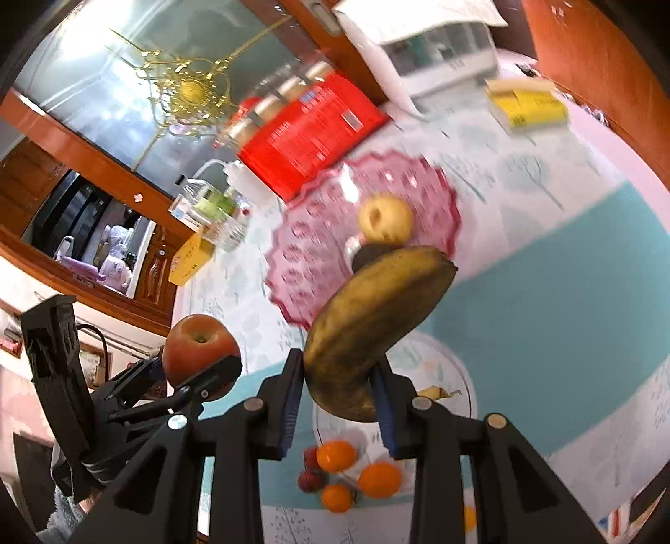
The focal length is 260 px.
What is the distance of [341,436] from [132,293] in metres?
1.448

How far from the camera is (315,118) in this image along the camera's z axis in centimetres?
41.6

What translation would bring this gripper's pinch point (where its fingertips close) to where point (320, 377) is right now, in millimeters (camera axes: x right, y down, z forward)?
(-8, 1, -25)

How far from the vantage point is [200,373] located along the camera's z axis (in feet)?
0.470

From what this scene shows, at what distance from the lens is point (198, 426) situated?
0.223 ft

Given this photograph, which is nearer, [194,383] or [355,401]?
[355,401]

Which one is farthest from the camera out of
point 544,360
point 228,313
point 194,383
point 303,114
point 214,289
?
point 214,289

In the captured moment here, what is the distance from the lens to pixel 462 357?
0.813ft

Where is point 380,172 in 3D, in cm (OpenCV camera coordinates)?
(6.8, -17.5, 35.4)

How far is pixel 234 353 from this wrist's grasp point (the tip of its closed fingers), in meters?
0.092

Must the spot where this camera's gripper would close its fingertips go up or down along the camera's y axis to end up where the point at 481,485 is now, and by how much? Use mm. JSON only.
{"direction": "down", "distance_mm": 23}

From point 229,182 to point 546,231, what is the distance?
2.041 ft

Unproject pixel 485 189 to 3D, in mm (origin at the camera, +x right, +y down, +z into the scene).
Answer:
(213, -140, 302)

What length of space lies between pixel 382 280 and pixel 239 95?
654mm

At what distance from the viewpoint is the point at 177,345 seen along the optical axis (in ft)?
0.519

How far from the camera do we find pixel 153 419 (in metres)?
0.103

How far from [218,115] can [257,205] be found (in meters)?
0.272

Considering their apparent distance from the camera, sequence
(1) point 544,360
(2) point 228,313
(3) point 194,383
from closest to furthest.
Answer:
(3) point 194,383
(1) point 544,360
(2) point 228,313

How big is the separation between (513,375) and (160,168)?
897mm

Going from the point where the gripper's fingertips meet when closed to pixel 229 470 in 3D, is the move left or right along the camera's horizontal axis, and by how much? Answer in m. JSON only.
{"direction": "left", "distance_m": 0.029}

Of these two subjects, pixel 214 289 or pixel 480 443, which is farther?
pixel 214 289

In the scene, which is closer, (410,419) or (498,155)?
(410,419)

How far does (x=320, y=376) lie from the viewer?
105 mm

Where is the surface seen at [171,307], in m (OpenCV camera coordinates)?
(-1.035, 0.122, 1.370)

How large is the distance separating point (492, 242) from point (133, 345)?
5.842 feet

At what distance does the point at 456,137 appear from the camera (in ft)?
1.187

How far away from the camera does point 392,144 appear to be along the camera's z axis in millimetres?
436
